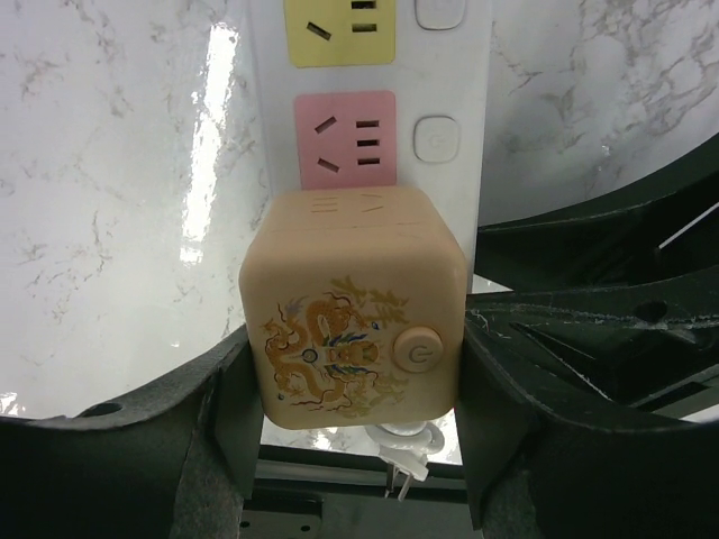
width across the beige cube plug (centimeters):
5.4
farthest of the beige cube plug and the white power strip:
white power strip
